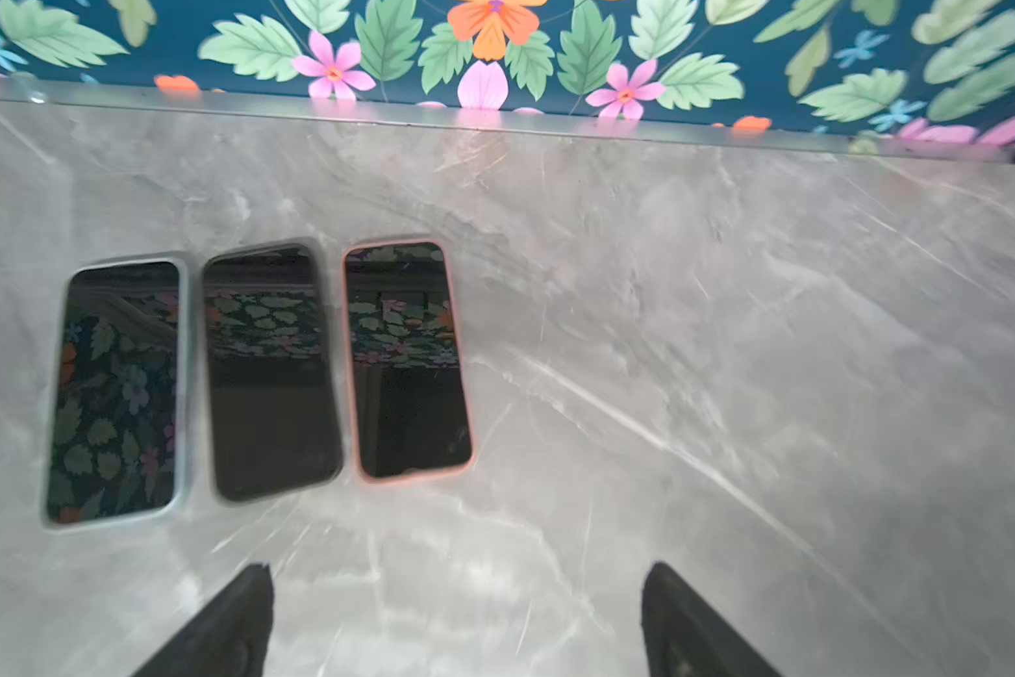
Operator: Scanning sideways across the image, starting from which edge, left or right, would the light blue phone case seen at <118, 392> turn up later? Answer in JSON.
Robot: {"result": "right"}
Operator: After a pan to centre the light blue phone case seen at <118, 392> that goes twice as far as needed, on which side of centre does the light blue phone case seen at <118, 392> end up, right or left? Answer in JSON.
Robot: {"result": "right"}
